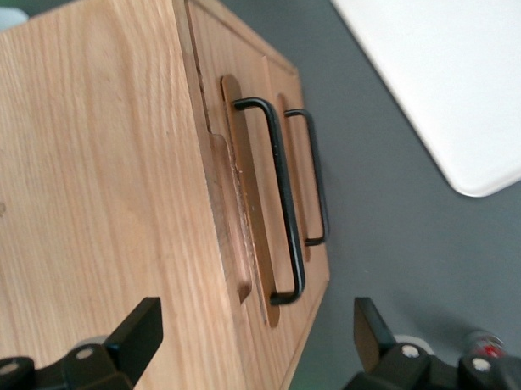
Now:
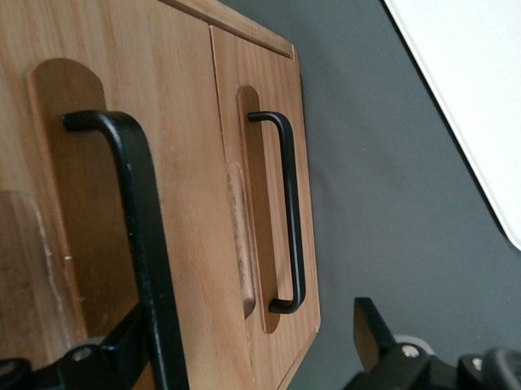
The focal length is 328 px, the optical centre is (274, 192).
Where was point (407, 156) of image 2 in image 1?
[382, 138]
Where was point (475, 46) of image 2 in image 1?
[418, 62]
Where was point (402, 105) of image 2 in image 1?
[375, 104]
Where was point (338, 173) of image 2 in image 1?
[334, 156]
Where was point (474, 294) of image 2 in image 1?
[437, 230]
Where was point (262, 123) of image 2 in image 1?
[291, 118]
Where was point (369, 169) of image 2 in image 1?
[356, 151]
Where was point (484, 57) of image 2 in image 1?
[424, 69]
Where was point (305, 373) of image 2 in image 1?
[320, 318]
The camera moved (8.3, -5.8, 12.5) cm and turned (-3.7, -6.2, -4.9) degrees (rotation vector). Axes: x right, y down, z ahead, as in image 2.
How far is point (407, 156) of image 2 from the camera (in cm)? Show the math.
Same point in image 1: (382, 138)
Lens distortion: small
With the camera's turn undone = (382, 138) rotated by (3.7, 6.2, 4.9) degrees = (430, 125)
Parallax in y = 125 - 156 = -31 px
Pixels from centre = 125 - 192 = -67 px
Depth = (focal length * move down - pixels from centre * move ahead) / parallax = (328 * (-5.8) - (-67) * 12.5) / (-31) = (-1902.4 - (-837.5)) / (-31) = -1064.9 / (-31) = 34.4 cm
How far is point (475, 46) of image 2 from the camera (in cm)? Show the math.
Same point in image 1: (418, 62)
Lens distortion: small
With the camera's turn undone = (418, 62) rotated by (3.7, 6.2, 4.9) degrees = (480, 44)
Parallax in x = 480 - 475 = 5 px, too small to triangulate
Estimated depth ≈ 29.7 cm
